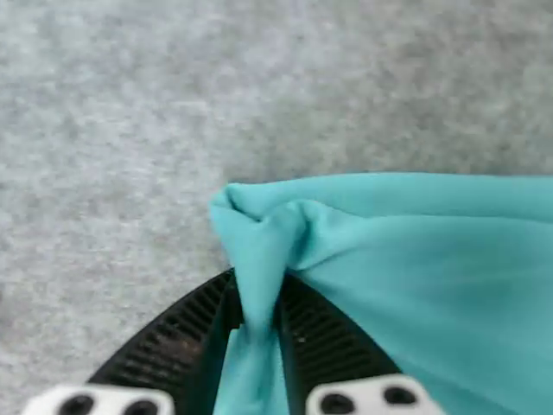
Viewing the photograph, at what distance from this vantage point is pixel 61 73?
0.104 meters

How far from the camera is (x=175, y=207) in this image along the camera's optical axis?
115mm

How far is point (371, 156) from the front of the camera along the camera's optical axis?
0.360 ft

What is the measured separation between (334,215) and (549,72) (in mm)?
67

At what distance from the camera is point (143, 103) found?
0.106 m

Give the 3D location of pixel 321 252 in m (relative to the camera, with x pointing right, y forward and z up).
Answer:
(0.016, 0.113, -0.014)

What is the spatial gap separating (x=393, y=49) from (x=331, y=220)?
47 mm

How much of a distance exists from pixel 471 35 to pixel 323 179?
0.169 ft

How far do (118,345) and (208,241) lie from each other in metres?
0.049

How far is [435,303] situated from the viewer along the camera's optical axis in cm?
11.7

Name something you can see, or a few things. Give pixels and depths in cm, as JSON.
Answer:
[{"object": "teal shirt", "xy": [415, 251], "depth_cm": 11.1}]

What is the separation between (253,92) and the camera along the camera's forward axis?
0.105 metres

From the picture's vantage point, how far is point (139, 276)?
0.402ft

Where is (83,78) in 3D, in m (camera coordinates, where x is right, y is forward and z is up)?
(-0.048, 0.104, 0.033)

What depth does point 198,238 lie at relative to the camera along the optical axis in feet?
0.389

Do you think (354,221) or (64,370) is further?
(64,370)

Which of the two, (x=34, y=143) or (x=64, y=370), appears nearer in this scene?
(x=34, y=143)
